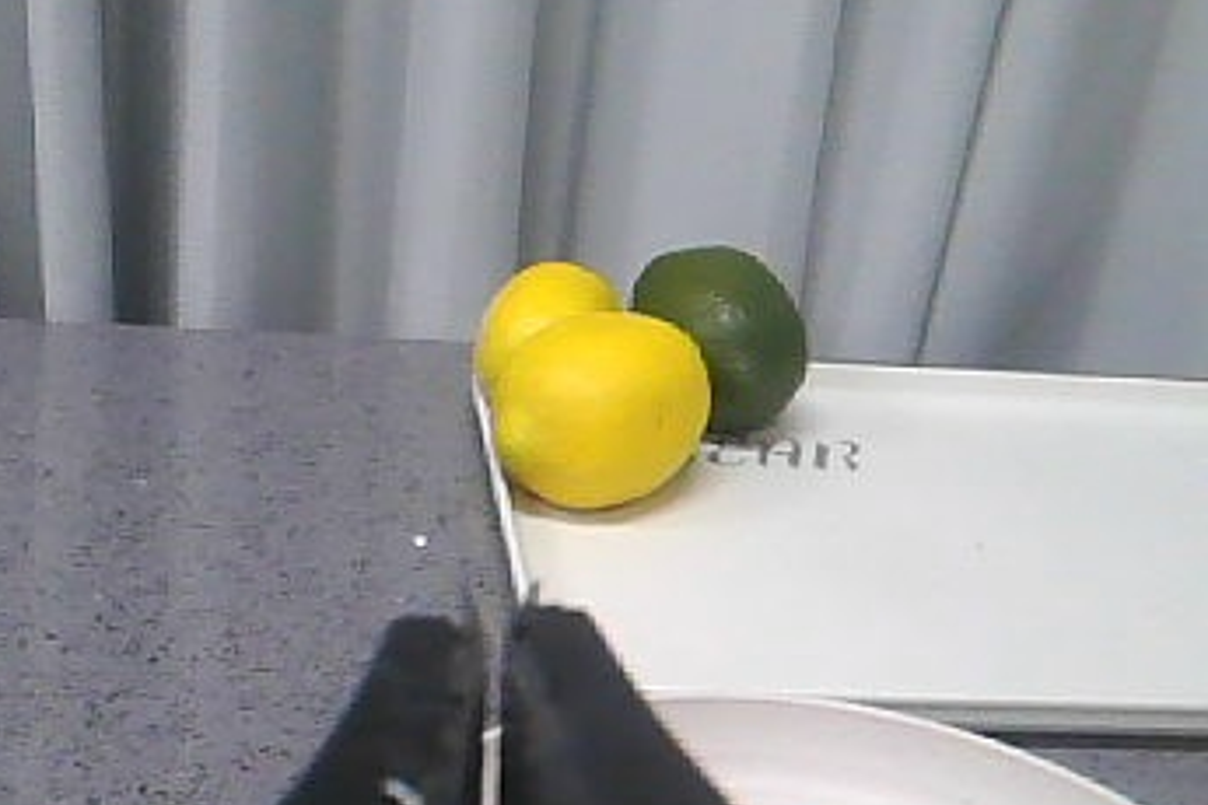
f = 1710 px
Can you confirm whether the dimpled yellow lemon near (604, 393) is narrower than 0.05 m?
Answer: No
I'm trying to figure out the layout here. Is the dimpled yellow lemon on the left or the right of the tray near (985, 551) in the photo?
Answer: Left
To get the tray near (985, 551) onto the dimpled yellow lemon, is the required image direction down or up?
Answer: Up
